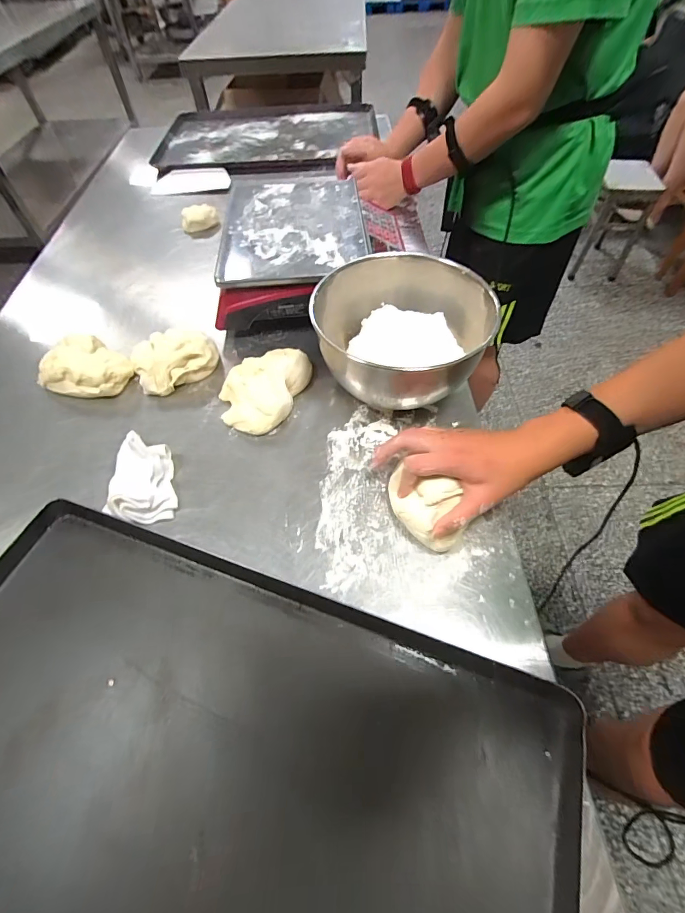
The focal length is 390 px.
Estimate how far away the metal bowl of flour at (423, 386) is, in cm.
54.1
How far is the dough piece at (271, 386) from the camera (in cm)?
55.7
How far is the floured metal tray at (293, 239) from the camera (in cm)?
64.5
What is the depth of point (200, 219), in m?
0.822
